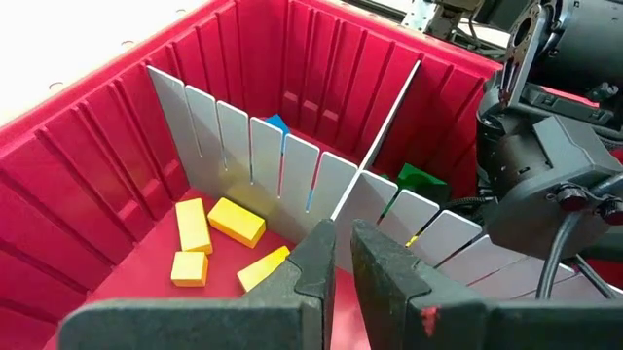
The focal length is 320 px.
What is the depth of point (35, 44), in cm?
47.0
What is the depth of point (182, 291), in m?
0.333
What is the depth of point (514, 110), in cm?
17.5
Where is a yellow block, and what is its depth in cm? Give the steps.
Position in the image: (234, 221)
Edge pixels: (212, 209), (261, 236)
Apparent size = √((261 - 212)² + (236 - 209)²) = 56 px
Actual size ≈ 6.3 cm
Depth = focal length × actual size / apparent size = 320 × 6.3 / 56 = 36.0 cm
